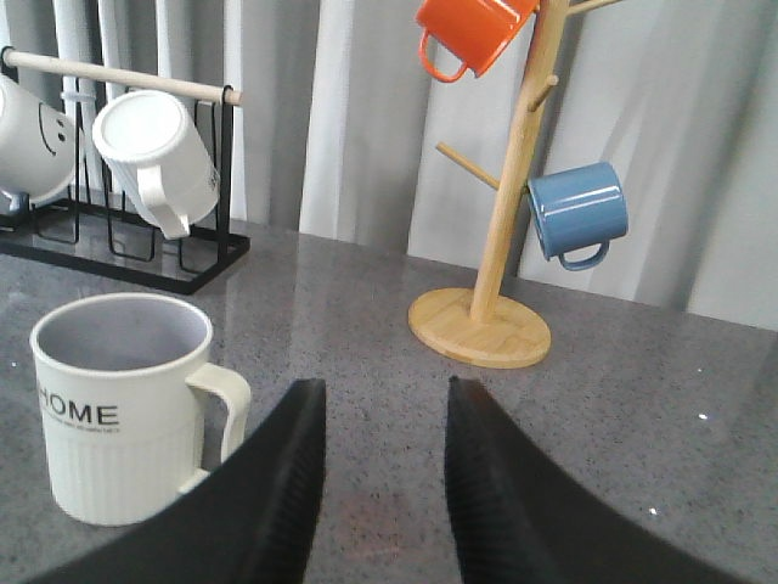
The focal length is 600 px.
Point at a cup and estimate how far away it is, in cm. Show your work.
Pixel: (125, 374)
Endpoints: (42, 419), (249, 390)
Size in the image = sqrt((249 - 42)**2 + (419 - 390)**2) = 209 px
Physical size ~ 9.7 cm
Distance from the camera = focal length * physical size / size in the image = 600 * 9.7 / 209 = 27.8 cm
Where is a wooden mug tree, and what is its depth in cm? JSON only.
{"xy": [479, 327], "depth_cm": 54.5}
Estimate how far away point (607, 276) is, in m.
0.68
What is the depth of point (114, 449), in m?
0.29
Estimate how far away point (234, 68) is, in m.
0.67
